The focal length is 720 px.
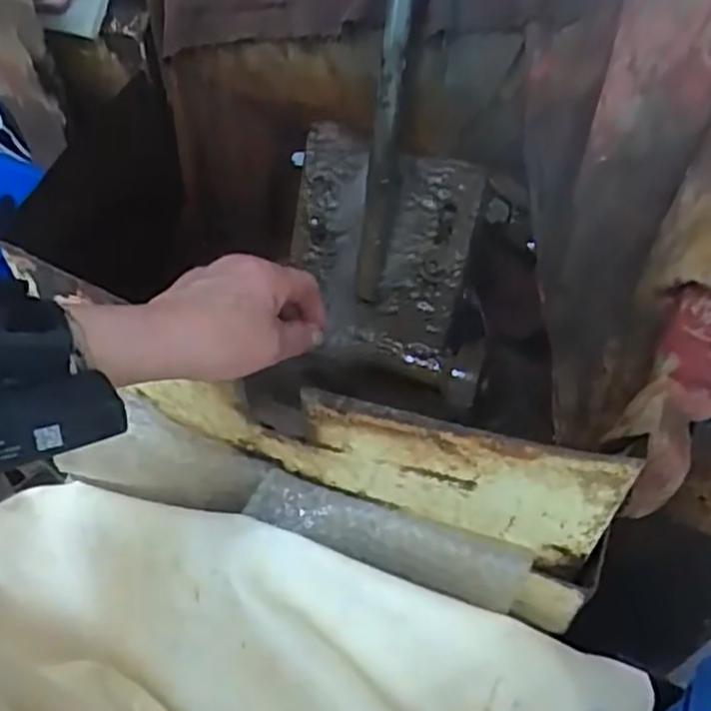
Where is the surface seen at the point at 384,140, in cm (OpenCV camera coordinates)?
(2.4, -17.2, 57.7)

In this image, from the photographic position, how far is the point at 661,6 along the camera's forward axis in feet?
1.528

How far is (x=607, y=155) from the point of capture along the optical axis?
0.509m

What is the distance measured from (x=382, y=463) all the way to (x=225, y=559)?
133mm

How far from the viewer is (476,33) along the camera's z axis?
51.7 centimetres

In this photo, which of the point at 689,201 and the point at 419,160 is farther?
the point at 419,160

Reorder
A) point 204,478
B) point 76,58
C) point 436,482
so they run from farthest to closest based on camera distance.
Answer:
point 76,58
point 204,478
point 436,482

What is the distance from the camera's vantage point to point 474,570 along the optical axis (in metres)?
0.501

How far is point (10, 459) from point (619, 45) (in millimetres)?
447

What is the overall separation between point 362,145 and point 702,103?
0.252 metres

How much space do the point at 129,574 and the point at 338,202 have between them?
34.2cm

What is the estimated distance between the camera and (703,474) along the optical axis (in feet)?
2.270

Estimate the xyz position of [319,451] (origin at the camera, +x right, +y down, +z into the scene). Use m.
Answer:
(-0.025, 0.066, 0.491)

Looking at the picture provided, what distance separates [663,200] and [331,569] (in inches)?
13.68

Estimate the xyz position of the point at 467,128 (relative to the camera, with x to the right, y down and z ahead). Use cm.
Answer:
(8.5, -17.1, 54.3)

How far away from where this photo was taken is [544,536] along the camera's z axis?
49.1 centimetres

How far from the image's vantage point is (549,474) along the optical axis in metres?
0.425

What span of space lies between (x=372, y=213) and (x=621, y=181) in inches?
7.88

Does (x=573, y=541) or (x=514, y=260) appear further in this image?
(x=514, y=260)

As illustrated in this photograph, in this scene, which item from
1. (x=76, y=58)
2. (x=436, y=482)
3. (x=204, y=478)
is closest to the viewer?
(x=436, y=482)

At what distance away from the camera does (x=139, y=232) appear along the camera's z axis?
0.726 metres

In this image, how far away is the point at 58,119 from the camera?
65.0 cm
